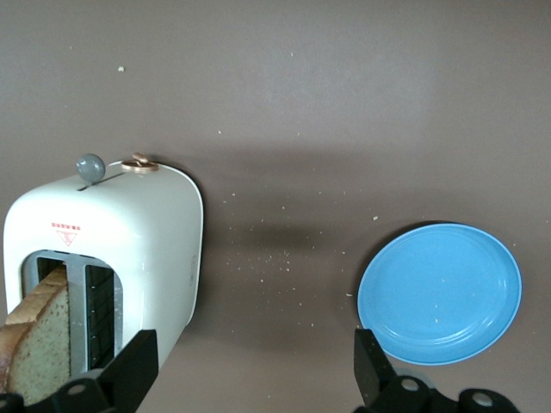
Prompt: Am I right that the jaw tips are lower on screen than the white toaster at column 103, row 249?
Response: yes

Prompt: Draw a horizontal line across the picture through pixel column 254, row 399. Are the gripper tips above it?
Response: yes

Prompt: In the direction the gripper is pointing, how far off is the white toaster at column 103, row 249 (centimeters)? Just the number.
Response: 10.5

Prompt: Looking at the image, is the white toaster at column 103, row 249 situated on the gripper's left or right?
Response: left

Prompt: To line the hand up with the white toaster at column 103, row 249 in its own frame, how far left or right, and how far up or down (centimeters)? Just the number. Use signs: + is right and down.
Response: -13.0, -2.1

